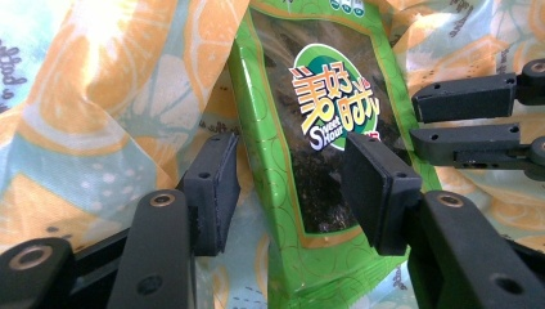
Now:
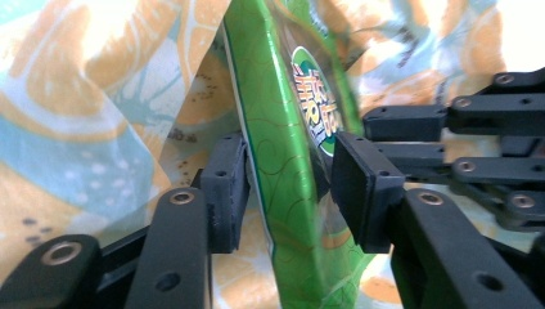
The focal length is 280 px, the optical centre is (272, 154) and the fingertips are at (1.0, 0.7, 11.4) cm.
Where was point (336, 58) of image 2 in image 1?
[378, 35]
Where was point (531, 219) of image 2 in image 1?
out of view
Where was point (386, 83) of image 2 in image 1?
[436, 56]
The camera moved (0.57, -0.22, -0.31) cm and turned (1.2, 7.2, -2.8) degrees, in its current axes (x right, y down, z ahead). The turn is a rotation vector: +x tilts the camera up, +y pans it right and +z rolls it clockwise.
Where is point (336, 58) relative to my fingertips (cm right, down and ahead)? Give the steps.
Same point in image 1: (378, 35)
Lens distortion: small
With the camera's turn undone = (378, 35) rotated by (-1.2, -7.2, 2.8) degrees = (344, 51)
Disparity in x = 344 - 336 = 8 px, too small to triangulate
Estimated depth ≈ 16.1 cm
Right of the camera = (x - centre x) × depth / focal length = (336 - 272) × 16.1 / 280 = 3.7 cm
Down from the camera = (y - centre y) × depth / focal length = (58 - 154) × 16.1 / 280 = -5.5 cm
From the fingertips = (right, down, depth) - fingertips = (3.7, -5.5, 16.1) - (1.0, 0.7, 11.4) = (2.7, -6.2, 4.7) cm
Between the fingers? no
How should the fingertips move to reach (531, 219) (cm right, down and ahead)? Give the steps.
Same point in image 1: out of view, so can't triangulate
Estimated depth ≈ 10.8 cm
Right of the camera = (x - centre x) × depth / focal length = (531 - 272) × 10.8 / 280 = 10.0 cm
Down from the camera = (y - centre y) × depth / focal length = (219 - 154) × 10.8 / 280 = 2.5 cm
From the fingertips = (right, down, depth) - fingertips = (10.0, 2.5, 10.8) - (1.0, 0.7, 11.4) = (9.0, 1.8, -0.6) cm
Between the fingers? no
